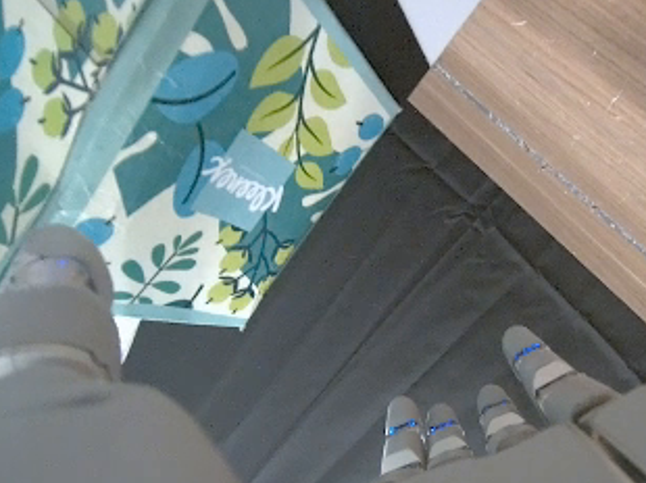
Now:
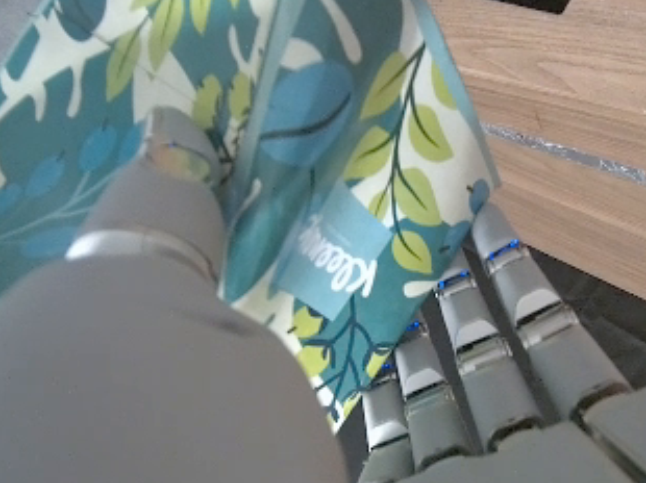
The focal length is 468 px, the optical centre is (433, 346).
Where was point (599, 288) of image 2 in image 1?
[497, 197]
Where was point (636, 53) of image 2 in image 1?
[504, 59]
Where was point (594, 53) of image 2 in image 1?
[473, 37]
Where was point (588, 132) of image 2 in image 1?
[477, 88]
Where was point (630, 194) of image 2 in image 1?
[514, 148]
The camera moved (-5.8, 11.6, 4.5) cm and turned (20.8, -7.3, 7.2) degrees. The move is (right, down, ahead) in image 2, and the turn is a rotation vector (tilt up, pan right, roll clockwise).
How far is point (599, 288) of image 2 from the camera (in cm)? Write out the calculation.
In image 1: (497, 197)
Lens distortion: small, but non-square pixels can throw off triangulation
Estimated depth: about 68.0 cm
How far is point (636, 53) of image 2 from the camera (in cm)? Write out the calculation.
In image 1: (504, 59)
Lens distortion: small, but non-square pixels can throw off triangulation
Estimated depth: about 31.0 cm
